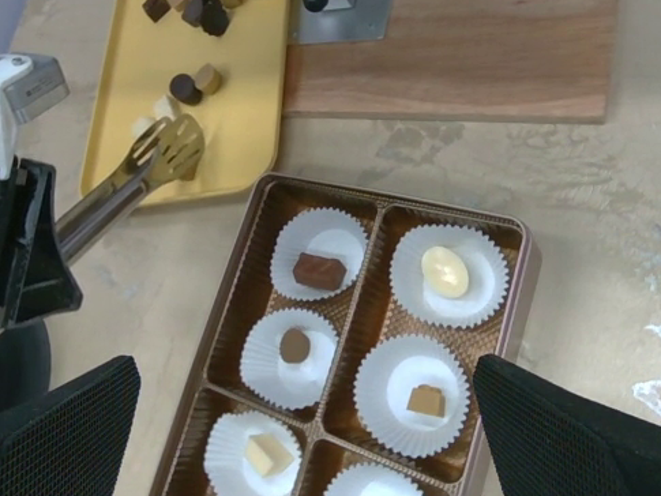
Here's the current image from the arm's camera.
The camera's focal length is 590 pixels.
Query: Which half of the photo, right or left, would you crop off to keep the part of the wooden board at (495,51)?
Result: left
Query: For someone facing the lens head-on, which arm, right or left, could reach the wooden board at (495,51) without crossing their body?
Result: left
